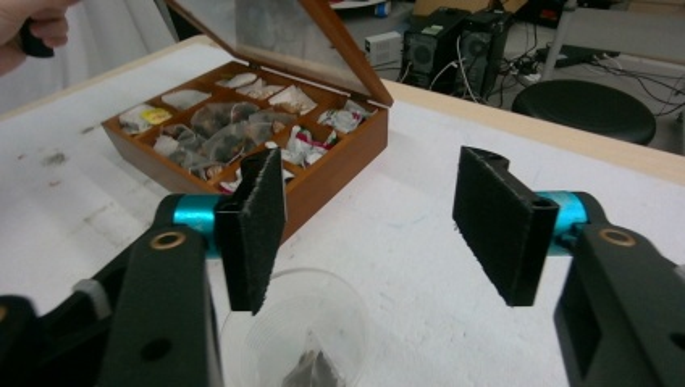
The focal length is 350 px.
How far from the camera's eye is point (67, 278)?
30.5cm

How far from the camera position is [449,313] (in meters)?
0.26

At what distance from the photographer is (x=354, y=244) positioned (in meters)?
0.31

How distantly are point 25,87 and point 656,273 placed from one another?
79.38 inches

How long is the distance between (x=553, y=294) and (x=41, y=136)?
0.63 meters

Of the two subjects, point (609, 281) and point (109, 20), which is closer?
point (609, 281)

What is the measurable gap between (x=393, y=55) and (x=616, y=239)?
7.164 ft

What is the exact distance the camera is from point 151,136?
1.226 ft

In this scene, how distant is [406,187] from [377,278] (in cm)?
11.3

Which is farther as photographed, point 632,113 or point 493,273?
point 632,113

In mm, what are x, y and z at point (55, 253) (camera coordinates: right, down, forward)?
(-268, 57, 325)

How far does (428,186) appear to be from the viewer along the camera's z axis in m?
0.36

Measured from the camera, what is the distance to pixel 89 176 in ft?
1.33

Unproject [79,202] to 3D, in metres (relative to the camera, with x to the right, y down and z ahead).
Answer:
(-0.283, 0.010, 0.376)

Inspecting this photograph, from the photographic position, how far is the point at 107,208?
365mm

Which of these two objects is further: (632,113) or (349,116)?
(632,113)

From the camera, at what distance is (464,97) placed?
1708mm
